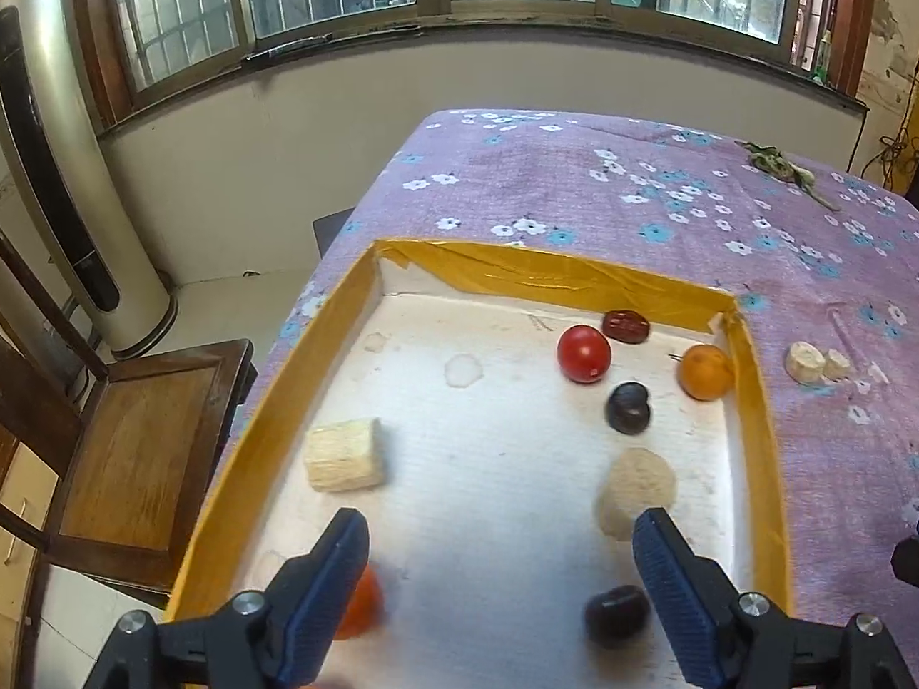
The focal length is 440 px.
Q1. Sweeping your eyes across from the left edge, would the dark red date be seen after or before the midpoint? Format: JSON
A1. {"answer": "after"}

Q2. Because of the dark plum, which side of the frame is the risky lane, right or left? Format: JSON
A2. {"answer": "right"}

